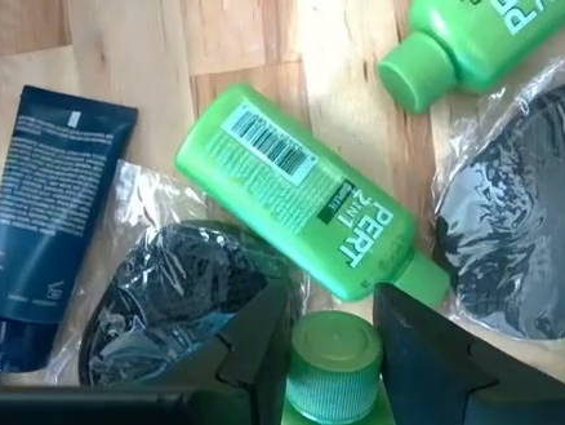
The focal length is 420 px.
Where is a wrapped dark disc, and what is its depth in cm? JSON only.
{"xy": [561, 213], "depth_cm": 14.2}
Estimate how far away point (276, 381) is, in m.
0.083
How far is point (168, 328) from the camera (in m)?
0.151
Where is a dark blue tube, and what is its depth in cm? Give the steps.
Position in the image: (47, 220)
Opposite edges: (11, 372), (81, 97)
Span in the image = sqrt((81 - 11)**2 + (372 - 97)**2) = 284 px
True span ~ 10.3 cm
Distance = focal length * true span / span in the image = 420 * 10.3 / 284 = 15.2 cm
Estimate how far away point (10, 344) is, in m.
0.142
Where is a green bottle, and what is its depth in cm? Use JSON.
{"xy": [332, 376], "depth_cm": 8.6}
